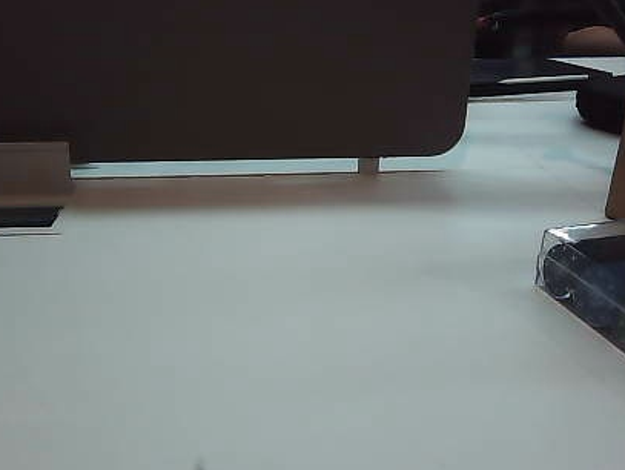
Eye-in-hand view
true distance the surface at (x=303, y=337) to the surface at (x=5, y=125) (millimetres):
441
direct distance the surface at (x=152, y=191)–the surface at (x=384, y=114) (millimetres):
263
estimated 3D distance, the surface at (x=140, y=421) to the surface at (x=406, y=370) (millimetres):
165
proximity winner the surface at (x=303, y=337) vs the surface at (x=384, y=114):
surface at (x=303, y=337)
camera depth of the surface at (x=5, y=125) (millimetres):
721
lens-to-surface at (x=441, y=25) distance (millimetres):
726
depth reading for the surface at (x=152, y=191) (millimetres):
733
